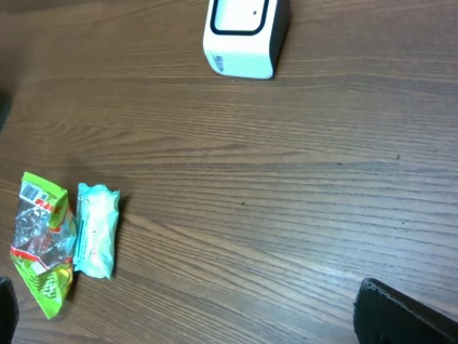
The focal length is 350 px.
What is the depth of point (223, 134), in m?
0.46
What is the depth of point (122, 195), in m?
0.51
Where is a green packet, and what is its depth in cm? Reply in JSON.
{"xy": [41, 249], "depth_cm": 46.9}
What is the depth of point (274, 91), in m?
0.45
